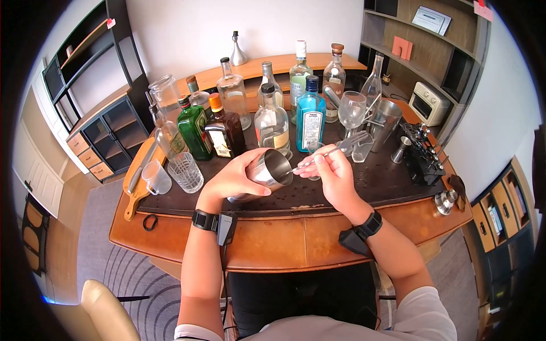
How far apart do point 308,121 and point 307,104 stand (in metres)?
0.045

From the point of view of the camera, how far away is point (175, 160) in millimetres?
439

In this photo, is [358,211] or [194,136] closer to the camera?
[358,211]

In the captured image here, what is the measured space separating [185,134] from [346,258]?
0.534 meters

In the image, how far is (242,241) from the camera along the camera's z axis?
37.7 centimetres

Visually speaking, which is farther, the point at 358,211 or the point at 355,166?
the point at 355,166

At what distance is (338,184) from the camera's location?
11.39 inches

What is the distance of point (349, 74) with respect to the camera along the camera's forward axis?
1306 mm

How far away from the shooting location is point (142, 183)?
461mm

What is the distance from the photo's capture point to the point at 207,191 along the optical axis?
0.315 meters

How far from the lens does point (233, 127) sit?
19.33 inches

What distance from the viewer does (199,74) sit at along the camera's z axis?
0.997 metres

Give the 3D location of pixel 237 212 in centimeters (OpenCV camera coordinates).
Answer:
(-10.7, 10.8, 42.4)

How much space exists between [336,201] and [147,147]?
0.708 metres

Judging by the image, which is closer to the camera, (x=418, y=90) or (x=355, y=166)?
(x=355, y=166)

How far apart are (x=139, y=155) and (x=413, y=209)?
0.980 metres

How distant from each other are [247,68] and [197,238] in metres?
1.384

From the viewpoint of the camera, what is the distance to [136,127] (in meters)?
2.237

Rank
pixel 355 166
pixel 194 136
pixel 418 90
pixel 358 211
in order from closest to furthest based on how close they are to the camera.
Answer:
pixel 358 211 → pixel 194 136 → pixel 355 166 → pixel 418 90

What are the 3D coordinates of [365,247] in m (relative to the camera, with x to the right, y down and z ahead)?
(0.172, 0.156, 0.295)

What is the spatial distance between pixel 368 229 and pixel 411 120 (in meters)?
0.668

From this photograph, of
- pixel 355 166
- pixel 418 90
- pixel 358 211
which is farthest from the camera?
pixel 418 90

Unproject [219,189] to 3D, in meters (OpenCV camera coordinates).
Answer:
(-0.114, 0.038, 0.315)
